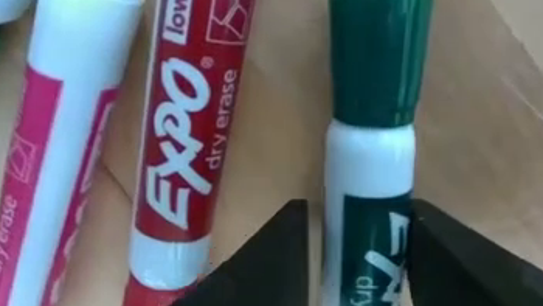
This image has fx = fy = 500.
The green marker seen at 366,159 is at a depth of 8 centimeters.
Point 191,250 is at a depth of 10 centimeters.
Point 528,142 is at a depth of 9 centimeters.
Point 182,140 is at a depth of 9 centimeters.
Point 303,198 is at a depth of 10 centimeters.
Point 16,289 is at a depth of 11 centimeters.
